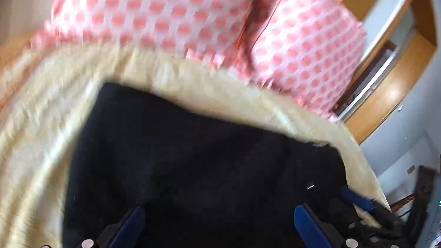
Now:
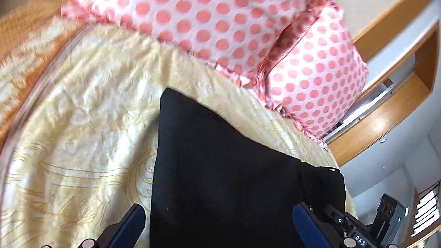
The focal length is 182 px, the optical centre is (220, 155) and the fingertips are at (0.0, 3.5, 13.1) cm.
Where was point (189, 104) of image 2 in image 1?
[131, 94]
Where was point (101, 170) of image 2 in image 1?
[40, 169]
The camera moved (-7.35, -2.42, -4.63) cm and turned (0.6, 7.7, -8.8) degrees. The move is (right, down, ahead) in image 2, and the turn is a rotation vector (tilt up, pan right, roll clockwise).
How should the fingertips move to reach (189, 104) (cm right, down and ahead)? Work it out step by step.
In image 1: (131, 94)
Lens distortion: too large to triangulate
Depth by eye ≈ 18.6 cm
Right of the camera ≈ -3.3 cm
Down from the camera ≈ -5.5 cm
Offset = (right, down, depth) - fingertips = (-3.3, -5.5, 18.6) - (0.0, 3.5, 13.1) = (-3.3, -9.0, 5.5) cm
Between the fingers? no
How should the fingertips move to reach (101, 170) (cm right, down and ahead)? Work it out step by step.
In image 1: (40, 169)
Lens distortion: too large to triangulate
Depth by eye ≈ 12.1 cm
Right of the camera ≈ -9.4 cm
Down from the camera ≈ 1.2 cm
Offset = (right, down, depth) - fingertips = (-9.4, 1.2, 12.1) - (0.0, 3.5, 13.1) = (-9.4, -2.3, -1.0) cm
Between the fingers? no
